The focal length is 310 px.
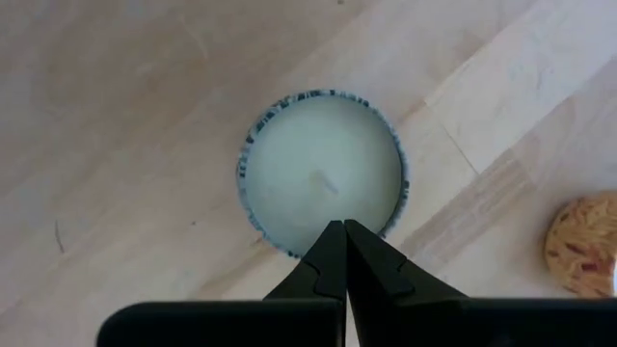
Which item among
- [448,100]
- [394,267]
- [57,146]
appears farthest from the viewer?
[448,100]

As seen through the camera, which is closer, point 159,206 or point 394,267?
point 394,267

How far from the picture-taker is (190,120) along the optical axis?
12.7 cm

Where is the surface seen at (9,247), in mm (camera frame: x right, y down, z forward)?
(-120, 28, 123)

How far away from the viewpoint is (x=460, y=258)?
0.151m

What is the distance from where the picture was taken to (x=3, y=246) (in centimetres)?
12.2

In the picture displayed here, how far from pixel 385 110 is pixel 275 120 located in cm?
4.9

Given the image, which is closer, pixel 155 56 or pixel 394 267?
pixel 394 267

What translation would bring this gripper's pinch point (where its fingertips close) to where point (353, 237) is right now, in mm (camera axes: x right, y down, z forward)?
(2, -2, -21)

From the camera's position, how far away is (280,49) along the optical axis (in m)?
0.129

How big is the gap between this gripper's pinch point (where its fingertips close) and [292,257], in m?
0.039

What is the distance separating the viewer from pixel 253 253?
13.7 centimetres

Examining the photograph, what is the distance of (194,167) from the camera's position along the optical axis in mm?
129

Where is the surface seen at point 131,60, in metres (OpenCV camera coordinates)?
(-0.071, -0.046, 0.122)

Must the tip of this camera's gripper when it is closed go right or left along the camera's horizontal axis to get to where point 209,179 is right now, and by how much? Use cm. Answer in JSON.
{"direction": "left", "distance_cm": 5.3}

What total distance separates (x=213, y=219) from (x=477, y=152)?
4.89 inches

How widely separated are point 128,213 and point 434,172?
134mm

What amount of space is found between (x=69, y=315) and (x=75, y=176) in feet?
0.192

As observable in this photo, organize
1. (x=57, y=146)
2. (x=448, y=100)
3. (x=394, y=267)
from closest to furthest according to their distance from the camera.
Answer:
(x=394, y=267), (x=57, y=146), (x=448, y=100)

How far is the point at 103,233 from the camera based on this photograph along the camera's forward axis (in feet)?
0.417

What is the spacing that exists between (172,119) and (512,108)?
153mm

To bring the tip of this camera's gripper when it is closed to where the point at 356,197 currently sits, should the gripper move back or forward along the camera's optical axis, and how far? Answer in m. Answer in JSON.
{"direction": "forward", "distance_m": 0.029}

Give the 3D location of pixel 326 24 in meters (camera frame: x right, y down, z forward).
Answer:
(0.006, -0.064, 0.130)

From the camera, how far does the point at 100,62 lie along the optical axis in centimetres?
12.0

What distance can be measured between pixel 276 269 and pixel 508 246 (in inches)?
4.53

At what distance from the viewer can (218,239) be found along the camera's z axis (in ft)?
0.440

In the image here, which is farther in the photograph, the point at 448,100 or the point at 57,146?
the point at 448,100
